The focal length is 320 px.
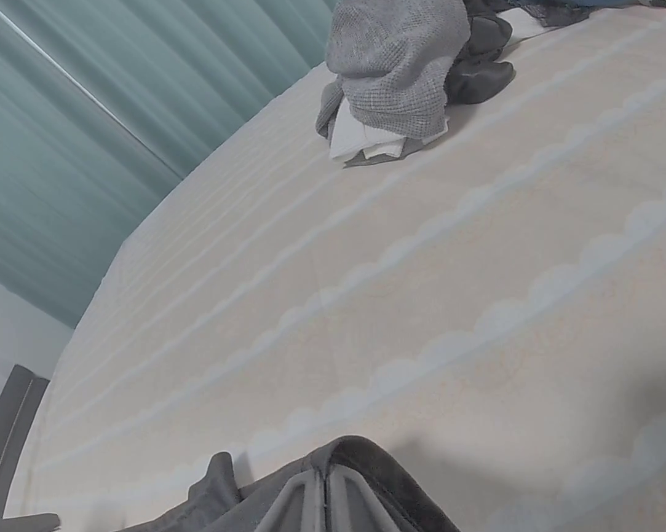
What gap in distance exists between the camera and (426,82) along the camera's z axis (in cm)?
21.9

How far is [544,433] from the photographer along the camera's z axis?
92 mm

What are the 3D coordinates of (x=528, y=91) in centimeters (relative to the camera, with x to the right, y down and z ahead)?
(15.9, -14.6, 22.6)

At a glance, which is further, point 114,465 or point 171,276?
point 171,276

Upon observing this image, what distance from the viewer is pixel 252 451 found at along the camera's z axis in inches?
6.29

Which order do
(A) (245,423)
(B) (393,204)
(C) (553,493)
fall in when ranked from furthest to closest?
(B) (393,204) > (A) (245,423) > (C) (553,493)

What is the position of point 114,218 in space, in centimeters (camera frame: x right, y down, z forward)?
(-120.0, -29.5, 155.3)

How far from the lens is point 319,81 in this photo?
75.7 cm

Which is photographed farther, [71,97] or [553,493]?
[71,97]

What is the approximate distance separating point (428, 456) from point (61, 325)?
9.310ft

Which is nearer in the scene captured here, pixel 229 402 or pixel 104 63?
pixel 229 402

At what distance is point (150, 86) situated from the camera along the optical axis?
1.19 m

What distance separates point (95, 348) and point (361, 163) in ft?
2.02

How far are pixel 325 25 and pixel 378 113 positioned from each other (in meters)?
1.27

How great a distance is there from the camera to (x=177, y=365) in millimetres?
275

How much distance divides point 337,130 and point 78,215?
73.58 inches

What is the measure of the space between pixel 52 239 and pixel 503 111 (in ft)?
7.45

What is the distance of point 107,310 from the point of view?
25.85 inches

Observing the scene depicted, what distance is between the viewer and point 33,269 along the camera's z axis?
1.65 metres

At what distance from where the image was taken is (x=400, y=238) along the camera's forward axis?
0.666ft

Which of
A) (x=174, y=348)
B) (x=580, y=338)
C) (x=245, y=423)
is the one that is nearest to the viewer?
(x=580, y=338)

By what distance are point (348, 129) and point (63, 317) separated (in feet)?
8.91

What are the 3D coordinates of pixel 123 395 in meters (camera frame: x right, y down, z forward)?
(-0.249, 0.148, 0.314)
